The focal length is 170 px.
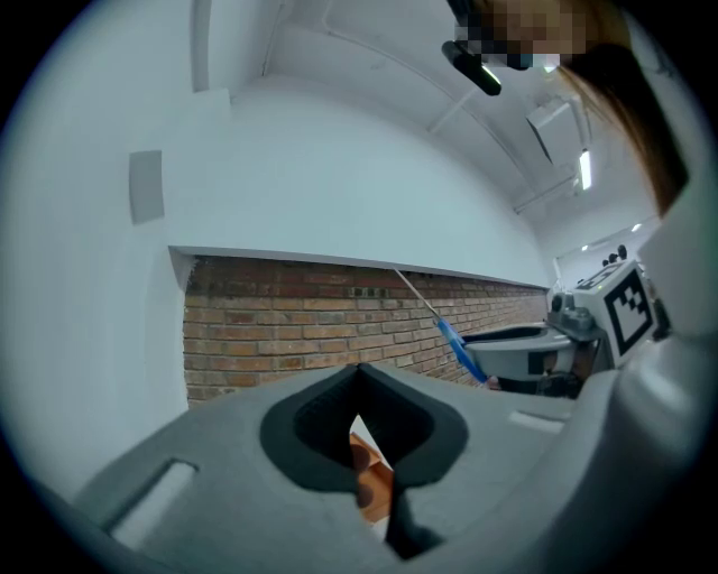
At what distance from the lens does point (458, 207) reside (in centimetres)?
118.5

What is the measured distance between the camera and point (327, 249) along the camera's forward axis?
61.3 centimetres

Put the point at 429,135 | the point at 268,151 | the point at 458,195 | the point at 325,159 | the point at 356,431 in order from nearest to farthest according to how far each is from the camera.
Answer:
the point at 356,431 → the point at 268,151 → the point at 325,159 → the point at 458,195 → the point at 429,135

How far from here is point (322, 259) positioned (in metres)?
0.647

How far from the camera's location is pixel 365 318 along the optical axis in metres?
0.776

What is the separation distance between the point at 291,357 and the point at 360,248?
51.6cm

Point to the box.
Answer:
(373, 480)

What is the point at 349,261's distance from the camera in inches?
27.12

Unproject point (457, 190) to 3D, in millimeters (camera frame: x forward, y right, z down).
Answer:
(1281, 882, -855)

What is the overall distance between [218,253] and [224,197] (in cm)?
20.8

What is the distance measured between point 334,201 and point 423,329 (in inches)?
31.71

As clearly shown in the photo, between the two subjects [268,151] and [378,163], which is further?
[378,163]

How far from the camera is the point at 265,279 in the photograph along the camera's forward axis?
63.3 centimetres

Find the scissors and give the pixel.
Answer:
(456,334)

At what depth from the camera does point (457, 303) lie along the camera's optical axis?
3.624 ft

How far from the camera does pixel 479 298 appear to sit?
127.4cm

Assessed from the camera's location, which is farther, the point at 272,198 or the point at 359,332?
the point at 359,332

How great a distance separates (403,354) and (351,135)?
133.0 cm

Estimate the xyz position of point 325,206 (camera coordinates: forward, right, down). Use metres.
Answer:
(0.651, -0.136, -0.321)
